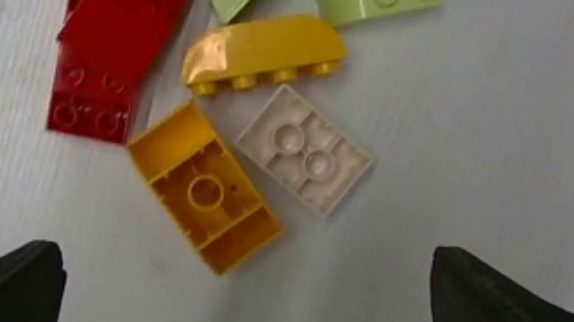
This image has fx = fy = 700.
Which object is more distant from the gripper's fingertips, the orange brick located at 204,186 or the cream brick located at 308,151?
The cream brick
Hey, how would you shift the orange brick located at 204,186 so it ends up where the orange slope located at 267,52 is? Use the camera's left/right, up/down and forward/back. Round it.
Right 2 centimeters / up 5 centimeters / forward 0 centimeters
